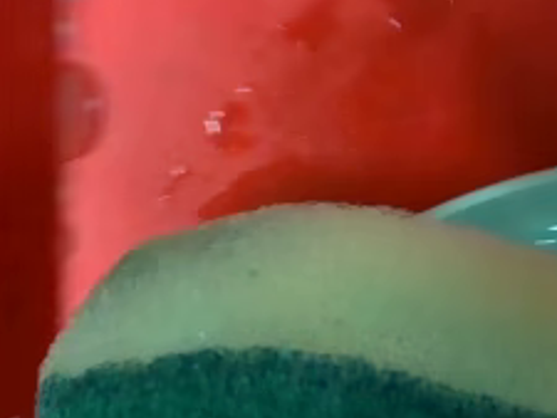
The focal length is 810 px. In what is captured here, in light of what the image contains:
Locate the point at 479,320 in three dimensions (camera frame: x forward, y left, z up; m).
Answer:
(0.080, -0.020, -0.011)

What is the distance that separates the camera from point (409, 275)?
80 mm

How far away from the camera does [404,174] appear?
5.15 inches

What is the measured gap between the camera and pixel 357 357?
7.3cm

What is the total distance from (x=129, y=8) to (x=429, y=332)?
0.239 ft

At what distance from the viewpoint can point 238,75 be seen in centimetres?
12.7

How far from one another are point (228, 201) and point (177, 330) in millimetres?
53

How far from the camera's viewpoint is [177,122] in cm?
12.8

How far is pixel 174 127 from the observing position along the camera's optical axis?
0.128 m

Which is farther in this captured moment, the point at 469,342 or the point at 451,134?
the point at 451,134

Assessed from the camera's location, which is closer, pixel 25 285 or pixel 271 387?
pixel 271 387

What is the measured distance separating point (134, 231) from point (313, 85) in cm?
3.6

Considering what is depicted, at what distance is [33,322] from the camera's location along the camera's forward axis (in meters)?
0.130

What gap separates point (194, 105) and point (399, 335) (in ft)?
0.210

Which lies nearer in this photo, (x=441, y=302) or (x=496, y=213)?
(x=441, y=302)

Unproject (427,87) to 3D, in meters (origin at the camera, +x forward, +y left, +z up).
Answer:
(0.128, -0.024, 0.019)

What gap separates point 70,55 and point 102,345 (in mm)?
57

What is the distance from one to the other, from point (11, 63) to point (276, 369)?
0.069 meters

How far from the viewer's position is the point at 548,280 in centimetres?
8.8

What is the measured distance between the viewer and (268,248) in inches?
3.24

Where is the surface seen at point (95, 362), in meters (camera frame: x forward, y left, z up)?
(0.082, 0.018, -0.016)
